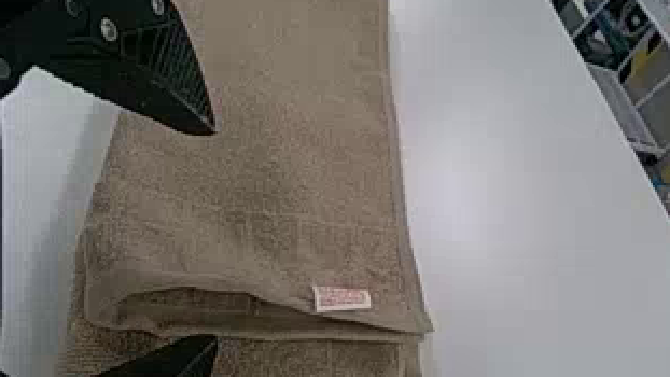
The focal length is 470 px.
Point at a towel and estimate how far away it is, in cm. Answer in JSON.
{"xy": [244, 216], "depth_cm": 25.3}
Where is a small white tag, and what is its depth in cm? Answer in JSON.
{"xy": [337, 300], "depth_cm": 24.7}
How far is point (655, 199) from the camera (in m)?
0.448
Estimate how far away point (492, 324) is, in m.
0.293
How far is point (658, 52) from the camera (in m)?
2.238
